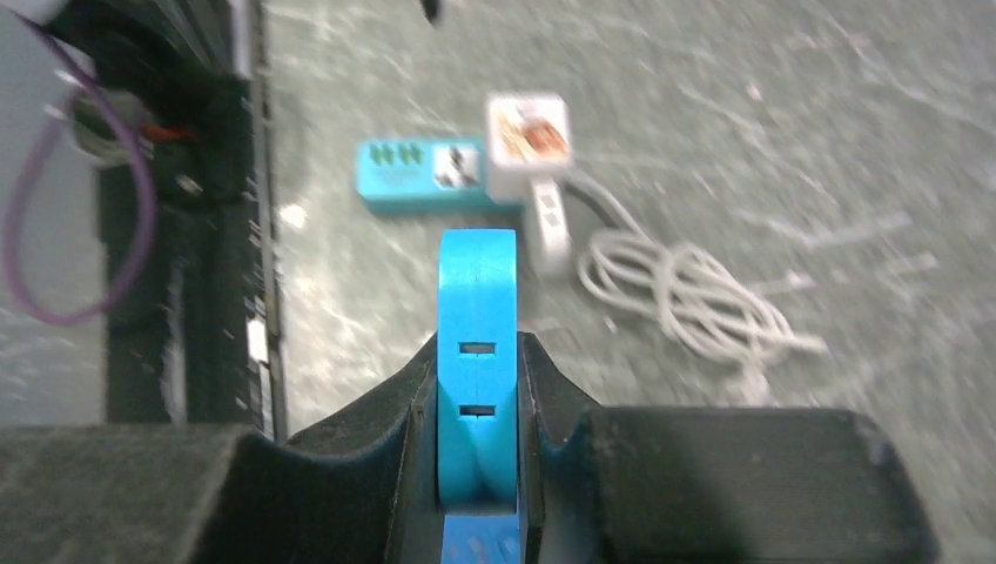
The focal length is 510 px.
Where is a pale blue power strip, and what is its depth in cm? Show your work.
Position in the image: (419, 173)
Edges: (434, 139), (436, 212)
Apparent size = sqrt((436 - 434)^2 + (212 - 139)^2) = 73 px
Actual size ≈ 5.8 cm
Distance = focal length * actual size / apparent size = 510 * 5.8 / 73 = 40.5 cm
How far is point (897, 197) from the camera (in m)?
0.445
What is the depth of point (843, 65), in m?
0.477
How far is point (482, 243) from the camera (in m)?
0.115
